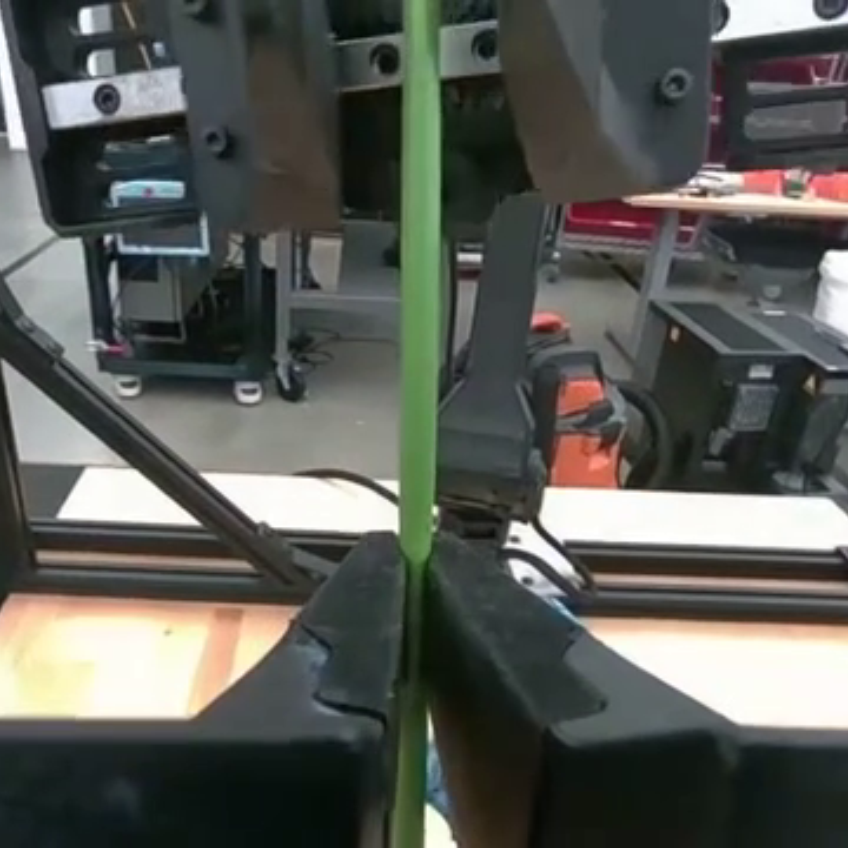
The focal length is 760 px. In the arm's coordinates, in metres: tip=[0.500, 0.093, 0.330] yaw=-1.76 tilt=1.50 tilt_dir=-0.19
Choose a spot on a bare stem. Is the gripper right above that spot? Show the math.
Bare stem: at (411, 531)
Where the gripper would land: (416, 556)
Gap right in the picture ≈ 0.000 m
Gap up in the picture ≈ 0.001 m
Picture right, in the arm's axes = (cos(yaw), sin(yaw)) = (cos(-1.76), sin(-1.76)) = (-0.188, -0.982)
Picture up, in the arm's axes = (-sin(yaw), cos(yaw)) = (0.982, -0.188)
Move = gap right × picture right + gap up × picture up = 0.000 × (-0.188, -0.982) + 0.001 × (0.982, -0.188) = (0.001, 0.000) m
Goal = tip + move = (0.500, 0.093) + (0.001, 0.000) = (0.501, 0.093) m
Length of the move = √(0.001² + 0.000²) = 0.001 m
Lined up (within 0.02 m)? 0.001 < 0.02, so yes
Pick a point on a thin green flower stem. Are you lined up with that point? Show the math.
Thin green flower stem: at (415, 281)
Where the gripper would land: (416, 556)
Gap right in the picture ≈ 0.000 m
Gap up in the picture ≈ 0.010 m
Picture right, in the arm's axes = (cos(yaw), sin(yaw)) = (cos(-1.76), sin(-1.76)) = (-0.188, -0.982)
Picture up, in the arm's axes = (-sin(yaw), cos(yaw)) = (0.982, -0.188)
Move = gap right × picture right + gap up × picture up = 0.000 × (-0.188, -0.982) + 0.010 × (0.982, -0.188) = (0.010, -0.002) m
Goal = tip + move = (0.500, 0.093) + (0.010, -0.002) = (0.510, 0.091) m
Length of the move = √(0.010² + (-0.002)²) = 0.010 m
Lined up (within 0.02 m)? 0.010 < 0.02, so yes
